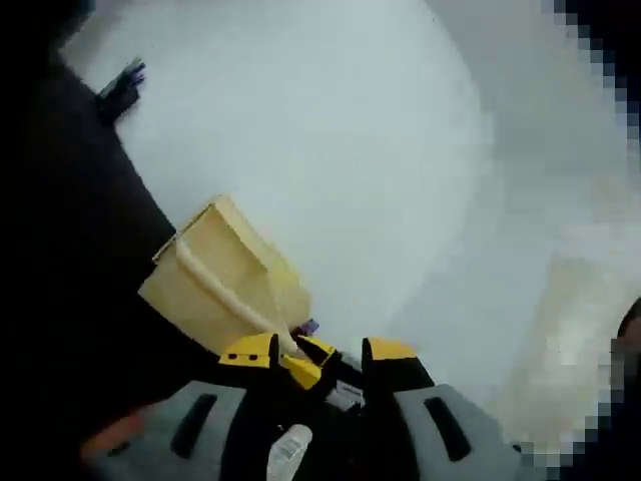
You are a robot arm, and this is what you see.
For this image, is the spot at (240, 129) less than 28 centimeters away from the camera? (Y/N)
N
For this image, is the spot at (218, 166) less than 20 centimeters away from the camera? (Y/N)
N
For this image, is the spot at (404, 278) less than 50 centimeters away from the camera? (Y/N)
N
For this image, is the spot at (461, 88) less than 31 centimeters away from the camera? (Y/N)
N
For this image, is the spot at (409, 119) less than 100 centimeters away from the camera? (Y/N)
Y
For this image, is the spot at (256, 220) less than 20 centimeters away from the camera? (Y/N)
N
